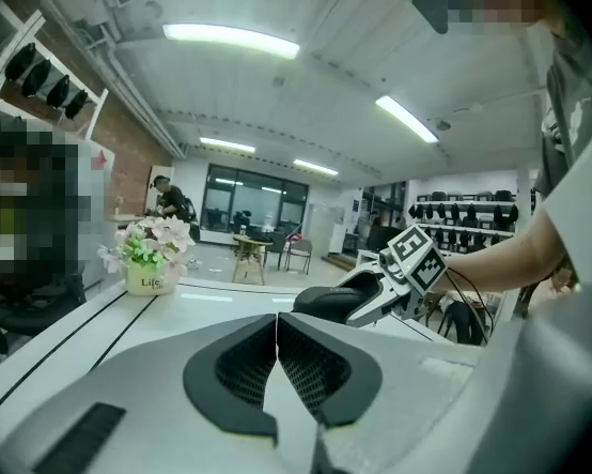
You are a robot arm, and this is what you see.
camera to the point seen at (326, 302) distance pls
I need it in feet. 0.8
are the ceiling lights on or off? On
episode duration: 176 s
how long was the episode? The episode lasted 176 s.
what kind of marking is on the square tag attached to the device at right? Black and white fiducial-style blocks
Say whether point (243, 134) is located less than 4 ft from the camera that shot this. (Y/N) N
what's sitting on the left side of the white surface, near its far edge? It's a small pot of pink and white flowers.
